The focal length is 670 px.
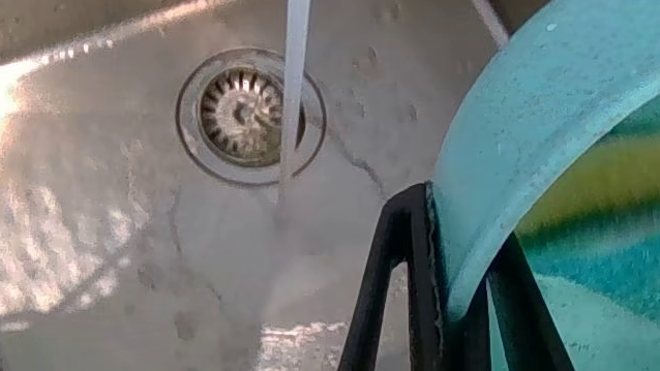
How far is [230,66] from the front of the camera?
54.5 cm

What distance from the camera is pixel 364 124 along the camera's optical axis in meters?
0.56

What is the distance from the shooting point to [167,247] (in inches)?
19.56

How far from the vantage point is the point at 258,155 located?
0.53 metres

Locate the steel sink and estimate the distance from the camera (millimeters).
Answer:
(120,272), 484 millimeters

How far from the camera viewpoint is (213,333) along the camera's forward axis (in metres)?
0.49

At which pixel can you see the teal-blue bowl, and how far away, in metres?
(638, 44), 0.092 metres

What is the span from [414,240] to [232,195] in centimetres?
41.3

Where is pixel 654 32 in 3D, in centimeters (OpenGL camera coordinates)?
(4.4, 2.1, -9.2)

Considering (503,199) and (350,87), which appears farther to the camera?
(350,87)

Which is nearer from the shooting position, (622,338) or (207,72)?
(622,338)

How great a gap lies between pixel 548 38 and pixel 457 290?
0.149 ft

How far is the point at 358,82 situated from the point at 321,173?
3.43 inches

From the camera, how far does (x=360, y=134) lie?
0.56 m

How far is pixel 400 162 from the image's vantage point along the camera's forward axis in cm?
55.7

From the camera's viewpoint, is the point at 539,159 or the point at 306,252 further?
the point at 306,252

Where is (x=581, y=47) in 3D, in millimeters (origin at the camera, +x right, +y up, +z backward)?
(38, 21, -103)

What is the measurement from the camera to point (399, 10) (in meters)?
0.60

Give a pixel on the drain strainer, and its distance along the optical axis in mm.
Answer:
[243,113], 537 mm

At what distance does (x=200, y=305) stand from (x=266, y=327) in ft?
0.17
